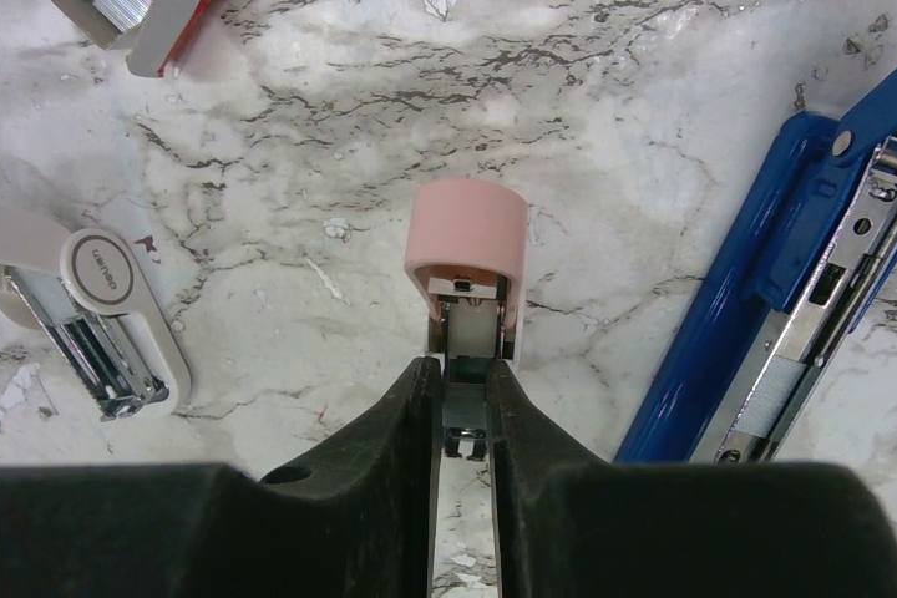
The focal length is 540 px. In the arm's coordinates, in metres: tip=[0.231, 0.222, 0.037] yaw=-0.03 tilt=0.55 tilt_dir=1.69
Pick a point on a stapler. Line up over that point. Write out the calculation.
Stapler: pixel (62, 280)
Where the gripper would land: (465, 364)
Offset right in the image ~ -0.112 m
Offset up in the image ~ 0.025 m
Image right, in the arm's axes = (cos(yaw), sin(yaw)) = (cos(-0.03), sin(-0.03)) = (1.000, -0.030)
Image up, in the arm's axes = (-sin(yaw), cos(yaw)) = (0.030, 1.000)
Move = offset right * image right + offset up * image up = -0.112 * (1.000, -0.030) + 0.025 * (0.030, 1.000) = (-0.111, 0.028) m
Goal = tip + move = (0.231, 0.222) + (-0.111, 0.028) = (0.120, 0.250) m
Length of the move = sqrt((-0.111)**2 + 0.028**2) = 0.114 m
Lined up already (within 0.02 m)? 0.114 >= 0.02, so no
